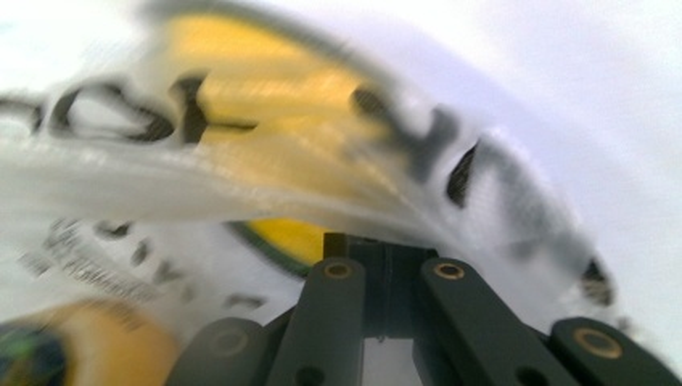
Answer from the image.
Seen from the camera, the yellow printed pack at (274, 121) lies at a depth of 139 mm.
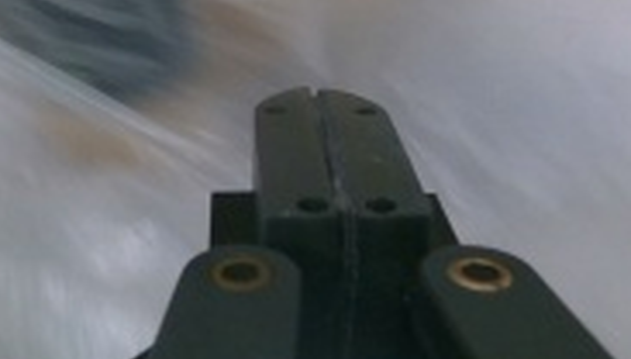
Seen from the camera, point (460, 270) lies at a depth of 73 mm.
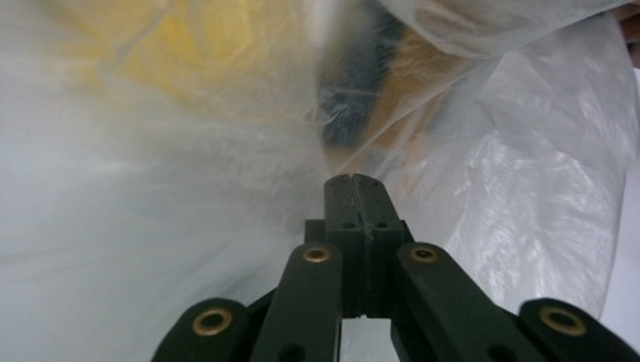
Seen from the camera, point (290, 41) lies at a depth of 125 mm.
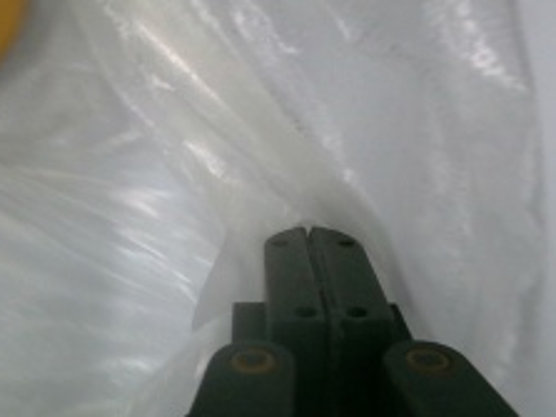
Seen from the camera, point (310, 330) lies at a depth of 77 mm.
